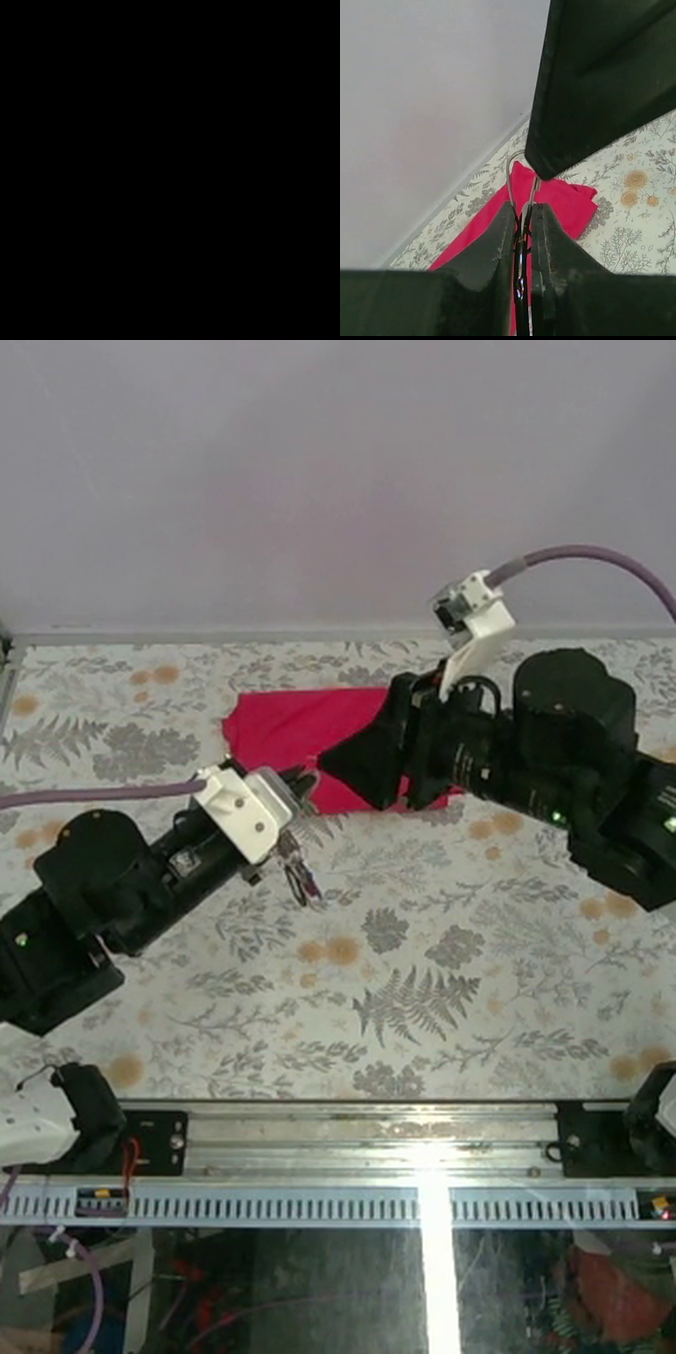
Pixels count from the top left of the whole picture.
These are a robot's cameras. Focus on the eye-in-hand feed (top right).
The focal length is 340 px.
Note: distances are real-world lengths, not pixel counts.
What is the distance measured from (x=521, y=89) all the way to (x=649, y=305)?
2.728 ft

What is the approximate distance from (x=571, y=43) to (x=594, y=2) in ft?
0.037

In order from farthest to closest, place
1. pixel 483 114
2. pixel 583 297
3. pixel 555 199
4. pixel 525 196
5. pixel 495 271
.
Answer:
pixel 483 114 > pixel 525 196 > pixel 555 199 > pixel 495 271 > pixel 583 297

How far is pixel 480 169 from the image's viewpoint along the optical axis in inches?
31.45

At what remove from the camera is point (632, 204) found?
0.553 metres

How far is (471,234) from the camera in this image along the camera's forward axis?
0.657 metres

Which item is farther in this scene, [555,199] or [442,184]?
[442,184]

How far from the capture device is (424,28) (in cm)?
64.9

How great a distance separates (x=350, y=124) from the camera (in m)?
0.627

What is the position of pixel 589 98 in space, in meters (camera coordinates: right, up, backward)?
(0.023, 0.020, -0.096)

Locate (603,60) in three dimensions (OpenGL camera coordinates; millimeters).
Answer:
(26, 29, -91)

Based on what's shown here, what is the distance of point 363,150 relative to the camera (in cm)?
65.6

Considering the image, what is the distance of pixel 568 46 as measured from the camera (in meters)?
0.092

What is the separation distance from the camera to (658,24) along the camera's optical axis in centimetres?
8.4

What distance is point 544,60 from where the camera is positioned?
0.095m

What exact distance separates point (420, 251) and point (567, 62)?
2.230 feet

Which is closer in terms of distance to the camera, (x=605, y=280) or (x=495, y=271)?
(x=605, y=280)

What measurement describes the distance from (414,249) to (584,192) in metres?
0.379

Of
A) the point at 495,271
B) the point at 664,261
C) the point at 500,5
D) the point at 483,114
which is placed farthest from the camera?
the point at 483,114

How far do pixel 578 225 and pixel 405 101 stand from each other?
404 mm

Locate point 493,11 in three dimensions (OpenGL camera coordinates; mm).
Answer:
(-30, 331, -722)

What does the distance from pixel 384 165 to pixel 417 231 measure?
0.166 metres

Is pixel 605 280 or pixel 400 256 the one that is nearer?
pixel 605 280
